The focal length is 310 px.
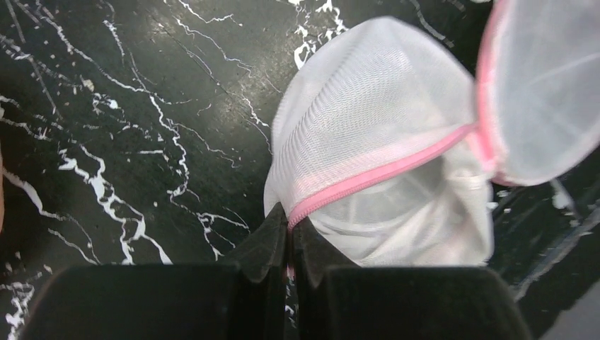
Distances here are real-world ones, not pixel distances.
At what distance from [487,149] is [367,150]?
0.403 feet

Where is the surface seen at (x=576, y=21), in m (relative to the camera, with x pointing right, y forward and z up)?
(0.220, 0.237, 0.118)

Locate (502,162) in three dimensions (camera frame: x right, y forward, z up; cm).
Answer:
(14.9, 21.8, 0.7)

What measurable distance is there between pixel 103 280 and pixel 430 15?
0.283 meters

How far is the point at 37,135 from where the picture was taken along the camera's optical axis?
0.743 feet

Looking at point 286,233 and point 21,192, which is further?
point 21,192

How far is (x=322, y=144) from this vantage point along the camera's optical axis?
0.142m

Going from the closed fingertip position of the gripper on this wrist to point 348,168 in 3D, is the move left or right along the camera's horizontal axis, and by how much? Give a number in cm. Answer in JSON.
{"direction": "right", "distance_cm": 2.7}

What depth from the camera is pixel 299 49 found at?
0.237 m

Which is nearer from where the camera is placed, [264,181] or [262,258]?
[262,258]

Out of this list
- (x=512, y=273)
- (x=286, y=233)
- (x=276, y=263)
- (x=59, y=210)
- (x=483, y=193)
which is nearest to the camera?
(x=276, y=263)

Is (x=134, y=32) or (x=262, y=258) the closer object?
(x=262, y=258)

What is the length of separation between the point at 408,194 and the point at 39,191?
286 mm

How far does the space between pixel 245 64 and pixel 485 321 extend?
234 millimetres

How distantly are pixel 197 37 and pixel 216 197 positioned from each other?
0.124 metres

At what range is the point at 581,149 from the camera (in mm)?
254

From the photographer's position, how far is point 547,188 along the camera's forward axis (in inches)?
10.75

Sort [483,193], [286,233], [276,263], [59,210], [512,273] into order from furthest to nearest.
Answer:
[512,273]
[59,210]
[483,193]
[286,233]
[276,263]

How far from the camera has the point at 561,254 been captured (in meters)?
0.279

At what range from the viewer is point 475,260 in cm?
23.0

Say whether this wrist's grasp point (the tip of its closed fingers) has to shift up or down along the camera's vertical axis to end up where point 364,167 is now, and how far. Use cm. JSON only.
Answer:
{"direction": "up", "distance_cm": 2.0}

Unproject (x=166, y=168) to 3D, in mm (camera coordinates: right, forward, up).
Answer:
(-100, 238, 3)

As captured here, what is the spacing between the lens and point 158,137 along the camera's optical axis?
0.770 ft

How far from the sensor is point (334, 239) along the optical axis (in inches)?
9.34

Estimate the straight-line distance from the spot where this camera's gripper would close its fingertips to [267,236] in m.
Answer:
0.050

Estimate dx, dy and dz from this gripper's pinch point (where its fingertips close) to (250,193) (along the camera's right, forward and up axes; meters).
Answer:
(-0.033, 0.096, 0.001)

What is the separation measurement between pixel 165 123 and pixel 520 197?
0.310 m
